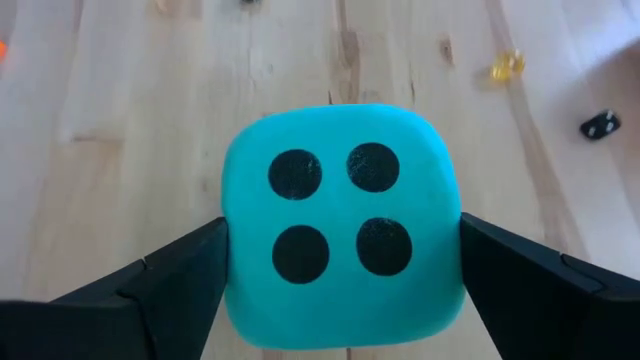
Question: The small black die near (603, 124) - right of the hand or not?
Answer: Yes.

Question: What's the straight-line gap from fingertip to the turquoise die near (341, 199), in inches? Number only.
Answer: 0.6

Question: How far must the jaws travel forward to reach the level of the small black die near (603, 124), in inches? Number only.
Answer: 3.9

